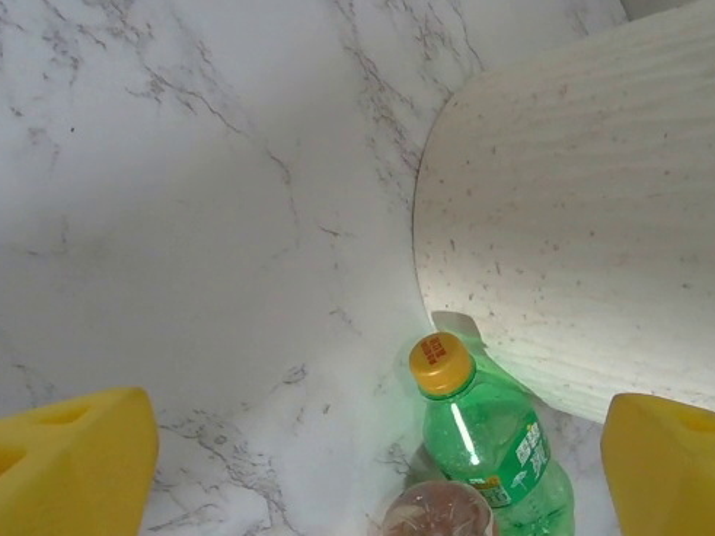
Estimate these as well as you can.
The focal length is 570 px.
In this image, the depth of the point at (x=554, y=171) is roughly 25.4 cm.
Measured from the camera, the farther of the point at (x=319, y=443) and the point at (x=99, y=91) is the point at (x=319, y=443).
Looking at the point at (x=40, y=134) and the green bottle at (x=492, y=442), the one further back is the green bottle at (x=492, y=442).
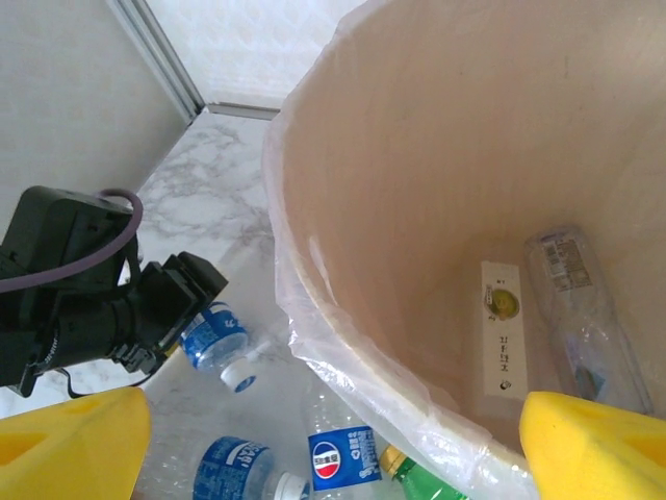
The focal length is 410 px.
In this image, the depth of the bin at (x=416, y=155) is roughly 28.1 cm.
Measured from the camera, the farther of the point at (x=86, y=442) and the point at (x=146, y=284) is the point at (x=146, y=284).
Looking at the point at (x=535, y=269) and the point at (x=585, y=22), the one further back is the point at (x=535, y=269).
